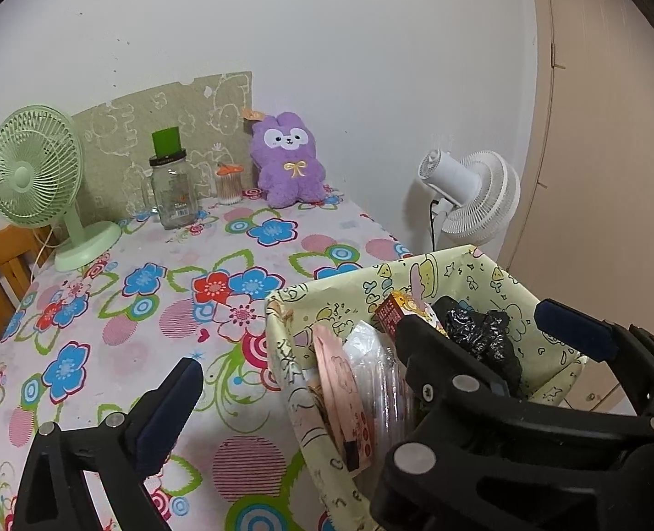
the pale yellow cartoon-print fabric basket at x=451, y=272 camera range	239 mm
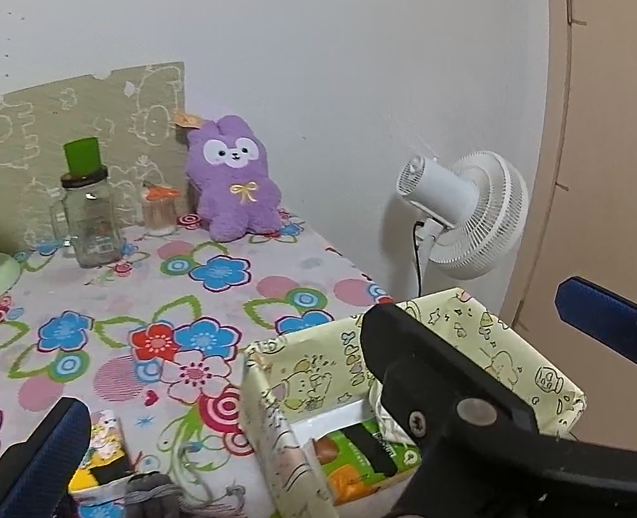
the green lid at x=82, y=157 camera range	460 mm
